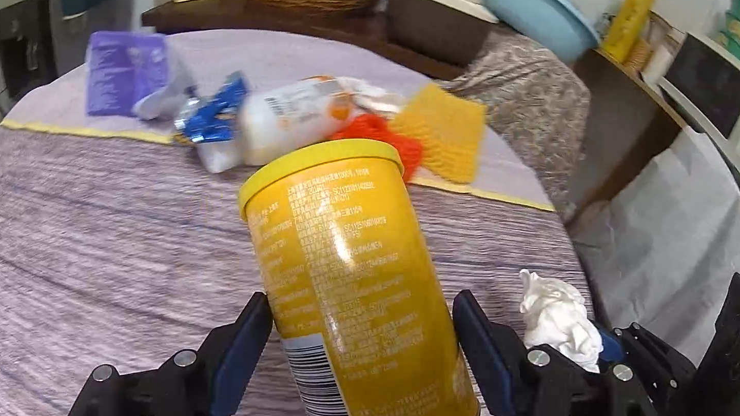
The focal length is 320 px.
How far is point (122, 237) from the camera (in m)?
0.18
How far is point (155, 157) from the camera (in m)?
0.24
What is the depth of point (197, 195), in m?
0.23
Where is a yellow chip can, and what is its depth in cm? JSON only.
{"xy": [352, 280], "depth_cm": 9.2}
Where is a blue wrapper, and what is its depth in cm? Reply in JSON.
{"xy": [214, 116], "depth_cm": 19.4}
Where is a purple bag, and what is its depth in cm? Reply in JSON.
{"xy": [124, 73], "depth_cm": 23.3}
